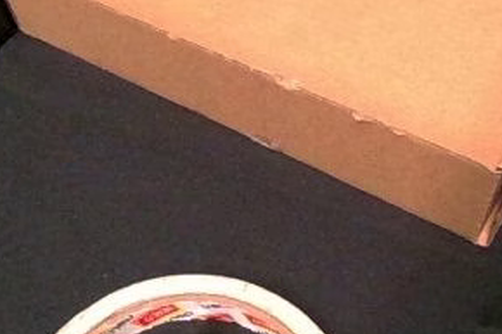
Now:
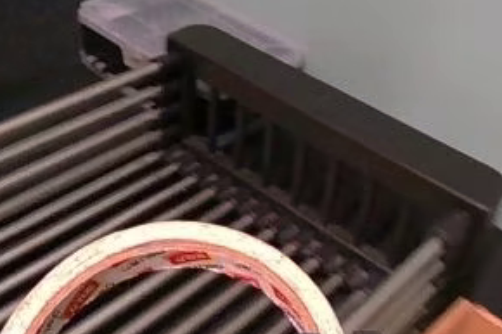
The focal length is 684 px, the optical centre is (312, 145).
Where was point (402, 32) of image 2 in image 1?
out of view
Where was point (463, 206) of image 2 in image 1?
out of view
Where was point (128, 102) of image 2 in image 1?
out of view
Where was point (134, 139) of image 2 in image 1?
out of view
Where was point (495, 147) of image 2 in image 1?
out of view
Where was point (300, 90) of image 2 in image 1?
out of view
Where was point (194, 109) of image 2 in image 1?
out of view
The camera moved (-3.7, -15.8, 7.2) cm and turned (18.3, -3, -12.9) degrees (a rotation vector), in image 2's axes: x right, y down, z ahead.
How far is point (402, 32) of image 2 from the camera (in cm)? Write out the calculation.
Match in image 1: out of view, so can't triangulate
Depth by eye ≈ 42.1 cm
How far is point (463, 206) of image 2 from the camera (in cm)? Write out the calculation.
Match in image 1: out of view, so can't triangulate
Depth by eye ≈ 30.2 cm
